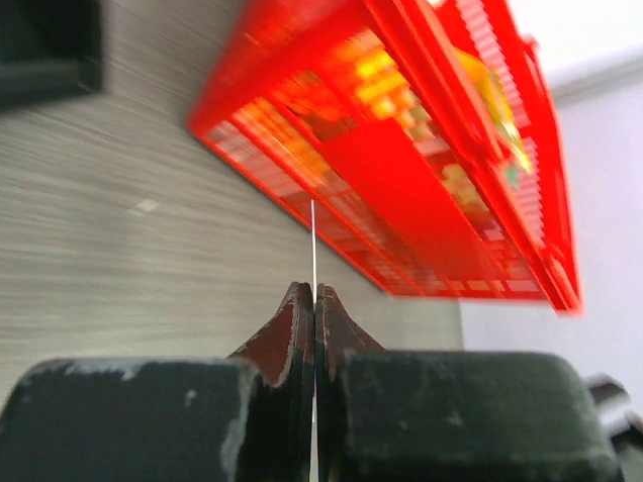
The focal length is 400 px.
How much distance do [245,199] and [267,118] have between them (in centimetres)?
11.3

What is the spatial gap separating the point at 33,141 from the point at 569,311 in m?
0.52

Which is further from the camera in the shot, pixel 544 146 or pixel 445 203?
pixel 544 146

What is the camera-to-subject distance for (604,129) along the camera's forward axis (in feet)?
2.38

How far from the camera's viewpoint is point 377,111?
0.27m

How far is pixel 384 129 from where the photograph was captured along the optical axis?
0.941ft

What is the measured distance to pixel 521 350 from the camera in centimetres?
75.2

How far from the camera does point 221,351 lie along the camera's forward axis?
13.85 inches

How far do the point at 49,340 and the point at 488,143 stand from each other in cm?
31.1

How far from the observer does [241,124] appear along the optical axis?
12.76 inches

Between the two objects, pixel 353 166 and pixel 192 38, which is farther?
pixel 192 38

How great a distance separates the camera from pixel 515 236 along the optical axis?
0.35 meters

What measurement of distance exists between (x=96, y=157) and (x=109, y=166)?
1.1 cm

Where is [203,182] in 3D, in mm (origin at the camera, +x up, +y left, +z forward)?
(54, 109, 368)

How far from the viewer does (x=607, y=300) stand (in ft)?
2.23

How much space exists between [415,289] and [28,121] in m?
0.45

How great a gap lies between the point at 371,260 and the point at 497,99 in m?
0.23

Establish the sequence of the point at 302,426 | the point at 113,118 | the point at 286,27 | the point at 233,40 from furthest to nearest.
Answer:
the point at 233,40 → the point at 113,118 → the point at 286,27 → the point at 302,426

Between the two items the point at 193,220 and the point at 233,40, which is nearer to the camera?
the point at 193,220

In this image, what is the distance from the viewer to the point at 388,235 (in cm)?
42.3

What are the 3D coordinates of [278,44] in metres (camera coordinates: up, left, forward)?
(0.128, 0.028, 0.259)

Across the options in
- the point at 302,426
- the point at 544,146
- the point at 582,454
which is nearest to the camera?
the point at 582,454

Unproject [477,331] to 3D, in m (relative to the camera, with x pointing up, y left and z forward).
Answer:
(-0.186, -0.320, 0.808)
